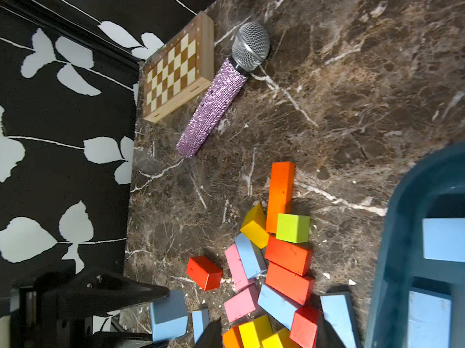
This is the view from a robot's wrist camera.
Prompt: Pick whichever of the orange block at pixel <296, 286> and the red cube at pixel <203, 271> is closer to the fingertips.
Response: The orange block.

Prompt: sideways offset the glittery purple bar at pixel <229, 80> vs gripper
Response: 6cm left.

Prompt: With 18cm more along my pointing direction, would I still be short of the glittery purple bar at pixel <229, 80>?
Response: Yes.

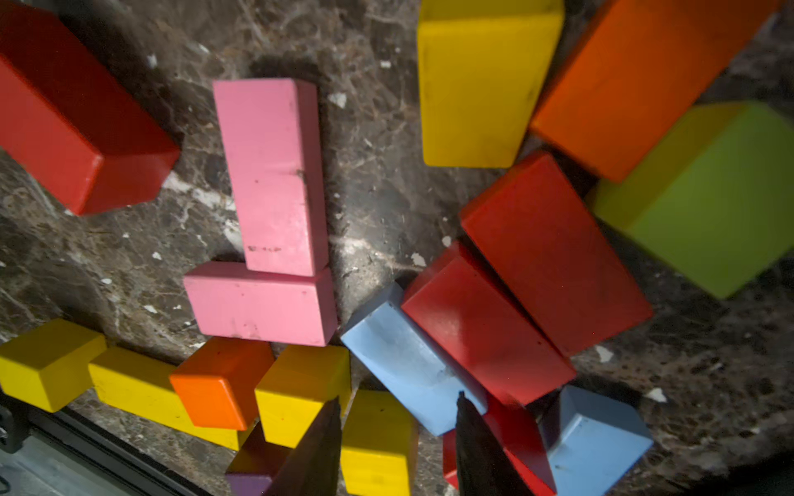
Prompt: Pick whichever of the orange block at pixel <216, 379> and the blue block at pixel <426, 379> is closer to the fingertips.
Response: The blue block.

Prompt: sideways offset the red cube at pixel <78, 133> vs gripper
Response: 10cm left.

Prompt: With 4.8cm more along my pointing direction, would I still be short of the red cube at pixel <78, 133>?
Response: No.

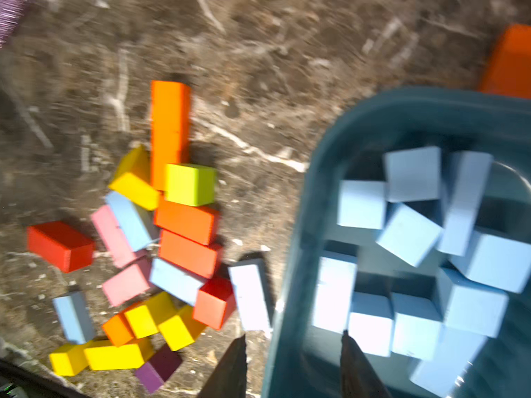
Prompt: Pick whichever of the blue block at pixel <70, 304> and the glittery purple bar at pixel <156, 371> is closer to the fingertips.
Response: The glittery purple bar.

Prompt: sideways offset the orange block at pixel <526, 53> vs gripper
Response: 14cm right.

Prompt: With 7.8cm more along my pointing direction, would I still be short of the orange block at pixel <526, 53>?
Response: Yes.

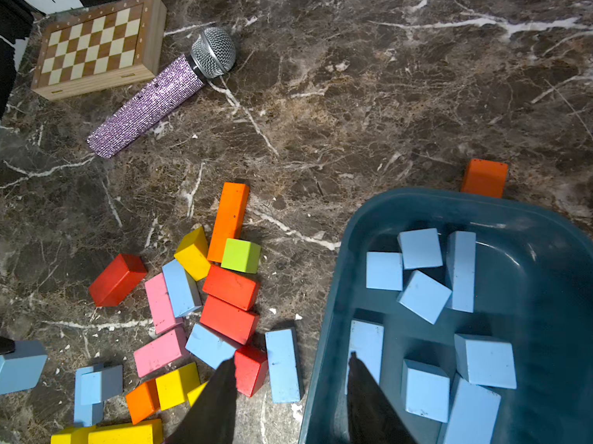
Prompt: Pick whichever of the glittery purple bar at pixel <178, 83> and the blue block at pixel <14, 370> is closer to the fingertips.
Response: The blue block.

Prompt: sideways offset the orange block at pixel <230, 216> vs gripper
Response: 7cm left.

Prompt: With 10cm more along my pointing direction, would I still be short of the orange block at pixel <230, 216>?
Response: Yes.

